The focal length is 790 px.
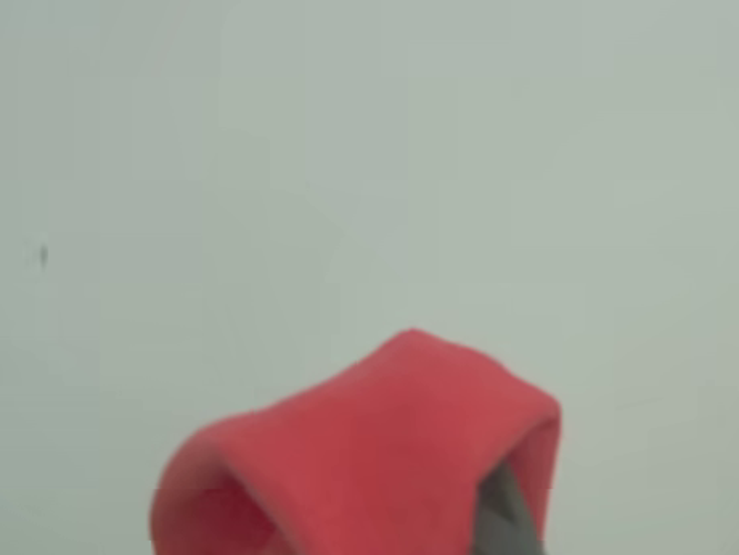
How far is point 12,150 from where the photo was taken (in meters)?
0.439

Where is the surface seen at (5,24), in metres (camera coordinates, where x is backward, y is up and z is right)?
(-0.428, 0.130, -0.189)

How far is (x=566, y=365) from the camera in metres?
0.542

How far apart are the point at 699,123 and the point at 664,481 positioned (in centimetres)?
27.2

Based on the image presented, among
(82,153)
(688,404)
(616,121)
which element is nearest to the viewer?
(82,153)

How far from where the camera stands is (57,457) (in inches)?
18.63

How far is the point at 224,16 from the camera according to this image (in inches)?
17.66

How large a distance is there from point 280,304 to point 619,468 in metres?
0.292

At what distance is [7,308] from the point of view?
450mm

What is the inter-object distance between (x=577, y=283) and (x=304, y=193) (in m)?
0.193

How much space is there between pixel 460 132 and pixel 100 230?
0.721 feet

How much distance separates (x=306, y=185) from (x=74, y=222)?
0.438 ft

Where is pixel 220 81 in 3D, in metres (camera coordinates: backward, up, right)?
(-0.457, 0.109, -0.083)

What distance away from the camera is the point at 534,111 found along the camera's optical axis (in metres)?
0.491

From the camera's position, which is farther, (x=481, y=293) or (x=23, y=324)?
(x=481, y=293)

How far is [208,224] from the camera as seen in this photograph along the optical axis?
47.2cm

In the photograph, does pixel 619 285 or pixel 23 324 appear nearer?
pixel 23 324

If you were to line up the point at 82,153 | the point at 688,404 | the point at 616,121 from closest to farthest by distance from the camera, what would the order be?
the point at 82,153
the point at 616,121
the point at 688,404

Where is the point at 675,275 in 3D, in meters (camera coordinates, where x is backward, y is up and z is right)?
(-0.539, 0.002, 0.216)

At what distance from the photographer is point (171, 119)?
457 mm

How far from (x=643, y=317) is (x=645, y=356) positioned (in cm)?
3.0

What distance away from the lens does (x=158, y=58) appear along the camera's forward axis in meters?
0.448
